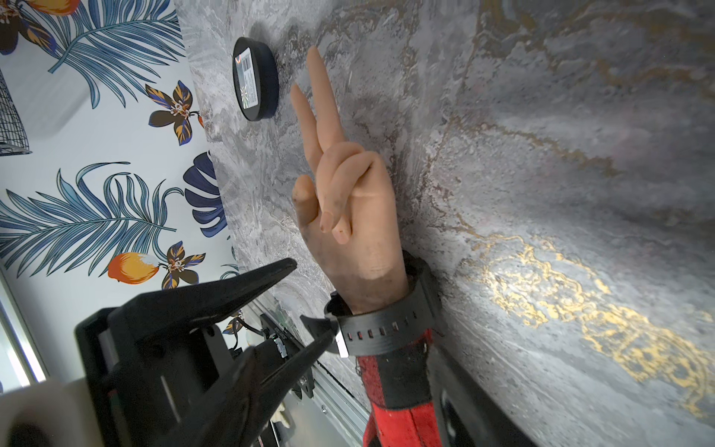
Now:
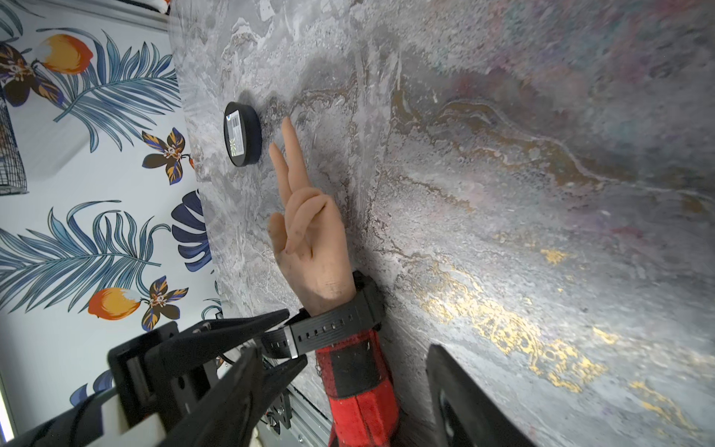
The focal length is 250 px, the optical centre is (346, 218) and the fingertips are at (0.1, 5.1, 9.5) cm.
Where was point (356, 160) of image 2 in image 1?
[411, 104]
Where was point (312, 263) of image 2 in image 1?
[352, 243]
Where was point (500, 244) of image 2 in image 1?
[666, 228]
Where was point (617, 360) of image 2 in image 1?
out of view
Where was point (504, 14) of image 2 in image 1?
out of view
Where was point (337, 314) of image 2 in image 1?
[389, 315]
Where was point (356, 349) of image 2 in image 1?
[409, 352]
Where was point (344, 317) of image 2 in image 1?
[398, 320]
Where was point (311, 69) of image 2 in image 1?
out of view
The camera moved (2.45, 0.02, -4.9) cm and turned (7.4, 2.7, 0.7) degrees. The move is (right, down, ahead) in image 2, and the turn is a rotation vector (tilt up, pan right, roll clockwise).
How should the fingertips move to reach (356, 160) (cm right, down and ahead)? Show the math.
Same point in image 1: (411, 104)
Lens distortion: small
Corrected for the turn = (411, 104) rotated by (-7.4, -2.7, -0.7) degrees = (395, 141)
Shift in x = 395 − 356 = 39 px
Pixels from centre = 395 − 346 = 49 px
Depth = (focal length × move right − pixels from centre × move ahead) / shift = (250 × 2.45 − 49 × (-4.9)) / 39 = (612.5 − (-240.1)) / 39 = 852.6 / 39 = 21.9 cm
Right of the camera ≈ 0.9 cm
Down from the camera ≈ -4.7 cm
From the fingertips = (right, down, depth) − fingertips = (0.9, -4.7, 21.9) − (0.1, 5.1, 9.5) = (0.8, -9.8, 12.4) cm
Is that point where the fingertips would close? no
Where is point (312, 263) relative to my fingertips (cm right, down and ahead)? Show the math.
Same point in image 1: (352, 243)
Lens distortion: small
Corrected for the turn = (352, 243) rotated by (-7.4, -2.7, -0.7) degrees = (341, 276)
Shift in x = 341 − 312 = 29 px
Pixels from centre = 341 − 346 = -5 px
Depth = (focal length × move right − pixels from centre × move ahead) / shift = (250 × 2.45 − (-5) × (-4.9)) / 29 = (612.5 − 24.5) / 29 = 588 / 29 = 20.3 cm
Right of the camera ≈ -2.8 cm
Down from the camera ≈ 3.4 cm
From the fingertips = (right, down, depth) − fingertips = (-2.8, 3.4, 20.3) − (0.1, 5.1, 9.5) = (-2.9, -1.7, 10.8) cm
Is that point where the fingertips would close? no
